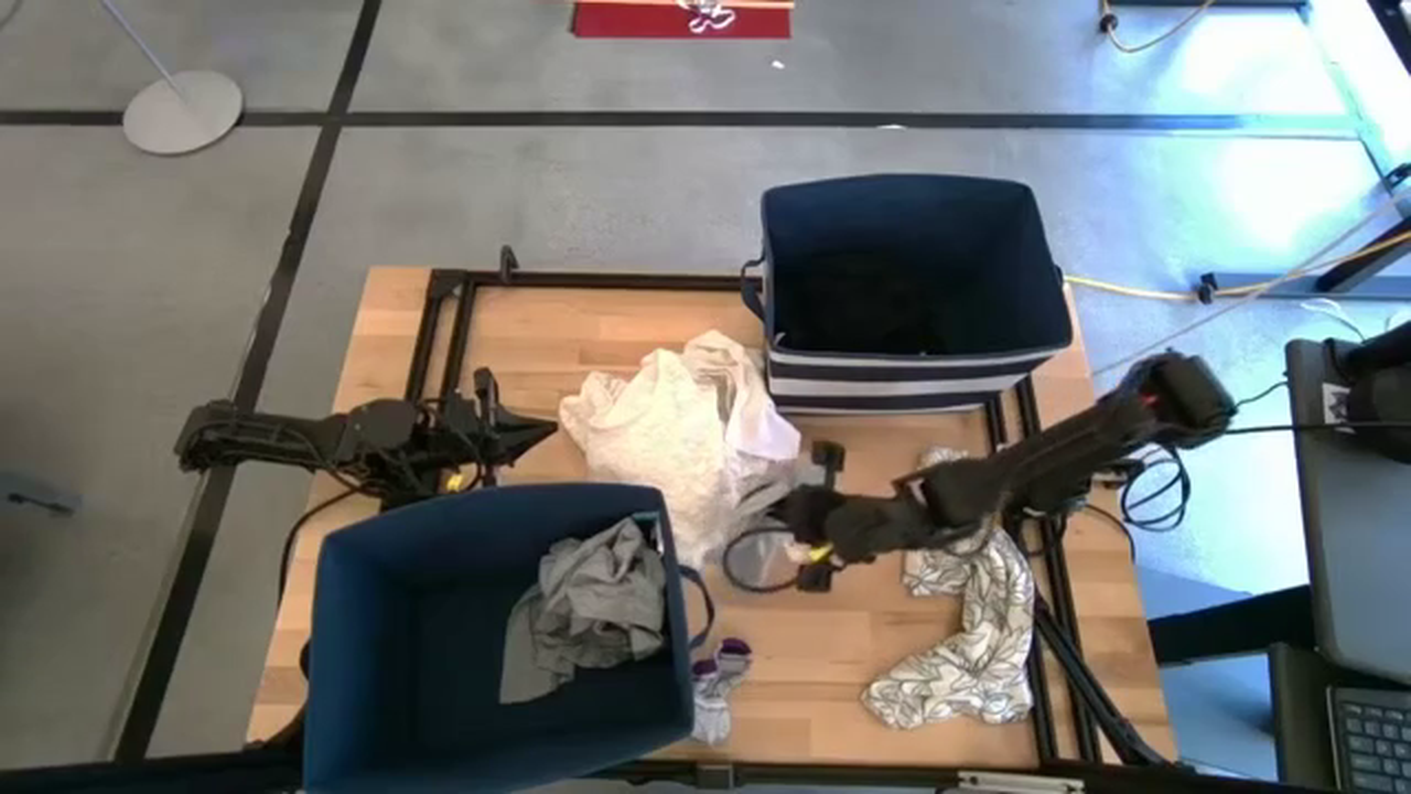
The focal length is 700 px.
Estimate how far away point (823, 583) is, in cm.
82.7
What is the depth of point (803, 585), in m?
0.81
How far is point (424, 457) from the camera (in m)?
0.85
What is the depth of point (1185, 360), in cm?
69.0
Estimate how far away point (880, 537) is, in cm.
69.6
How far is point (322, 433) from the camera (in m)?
0.86
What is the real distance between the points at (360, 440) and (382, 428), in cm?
2.6
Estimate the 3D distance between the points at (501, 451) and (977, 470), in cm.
54.1
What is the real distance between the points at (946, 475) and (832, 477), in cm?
15.4
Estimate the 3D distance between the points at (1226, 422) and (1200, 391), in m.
0.04
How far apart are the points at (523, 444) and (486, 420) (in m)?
0.06
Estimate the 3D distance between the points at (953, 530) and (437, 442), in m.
0.60
